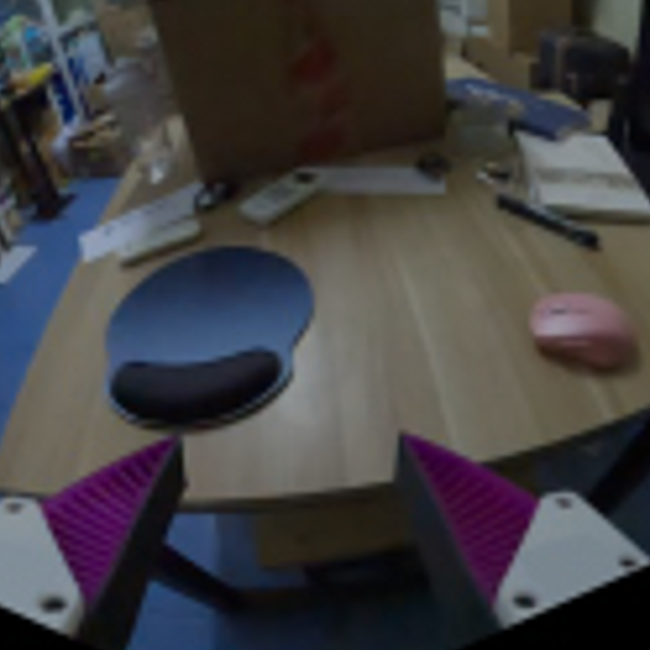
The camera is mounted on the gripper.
### Do you think the pink mouse @ column 584, row 332 or the large cardboard box @ column 296, row 55 is closer to the camera?
A: the pink mouse B: the large cardboard box
A

### Say which is more distant from the camera: pixel column 296, row 222 or the wooden table @ column 401, row 338.
A: pixel column 296, row 222 B: the wooden table @ column 401, row 338
A

### Depth reading at pixel column 180, row 359?
A: 21.2 cm B: 87.1 cm C: 10.4 cm D: 42.9 cm
D

### Who's closer to the camera, pixel column 23, row 437 or pixel column 621, row 117?
A: pixel column 621, row 117 B: pixel column 23, row 437
B

### Pixel column 505, row 259 is how far from the camera?
A: 47.1 cm B: 26.6 cm C: 83.3 cm
A

### Tell me which of pixel column 542, row 81 and pixel column 207, row 123 is more distant from the lens.
A: pixel column 207, row 123 B: pixel column 542, row 81
B

### How much distance lies between the pink mouse @ column 584, row 332 and the large cardboard box @ column 296, row 55, point to point?
A: 50.8 cm B: 25.2 cm C: 12.5 cm
A

